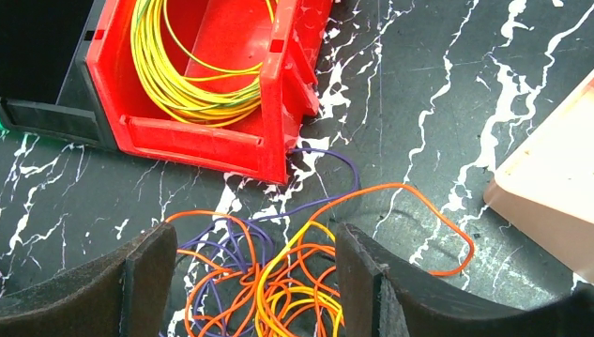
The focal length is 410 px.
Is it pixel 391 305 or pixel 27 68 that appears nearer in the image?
pixel 391 305

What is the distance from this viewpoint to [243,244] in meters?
0.257

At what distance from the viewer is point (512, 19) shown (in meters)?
0.249

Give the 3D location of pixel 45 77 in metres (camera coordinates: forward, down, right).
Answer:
(0.323, -0.075, -0.207)

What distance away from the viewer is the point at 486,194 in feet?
0.713

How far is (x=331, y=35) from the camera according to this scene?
282mm

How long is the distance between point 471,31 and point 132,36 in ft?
0.670

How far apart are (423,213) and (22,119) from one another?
29.1cm

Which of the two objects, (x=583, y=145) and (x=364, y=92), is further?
(x=364, y=92)

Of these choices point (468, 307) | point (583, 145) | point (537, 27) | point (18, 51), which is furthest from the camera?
point (18, 51)

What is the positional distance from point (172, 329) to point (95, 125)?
143 mm

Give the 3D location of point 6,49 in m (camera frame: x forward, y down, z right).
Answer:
(0.290, -0.088, -0.216)

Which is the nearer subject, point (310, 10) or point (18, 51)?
point (310, 10)

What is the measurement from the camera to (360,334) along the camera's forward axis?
4.29 inches

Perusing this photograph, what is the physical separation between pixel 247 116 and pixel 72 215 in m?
0.160

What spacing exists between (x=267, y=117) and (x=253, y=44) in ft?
0.352

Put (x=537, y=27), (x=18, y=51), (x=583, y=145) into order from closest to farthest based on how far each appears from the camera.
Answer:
(x=583, y=145) → (x=537, y=27) → (x=18, y=51)

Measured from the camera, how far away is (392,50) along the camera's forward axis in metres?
0.265

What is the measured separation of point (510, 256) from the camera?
8.40 inches

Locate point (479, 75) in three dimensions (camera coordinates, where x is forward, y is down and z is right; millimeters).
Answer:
(245, -54, 106)

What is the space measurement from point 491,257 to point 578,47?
12.6cm

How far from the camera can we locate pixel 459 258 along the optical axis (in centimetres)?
22.0

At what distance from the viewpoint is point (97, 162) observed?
0.311m
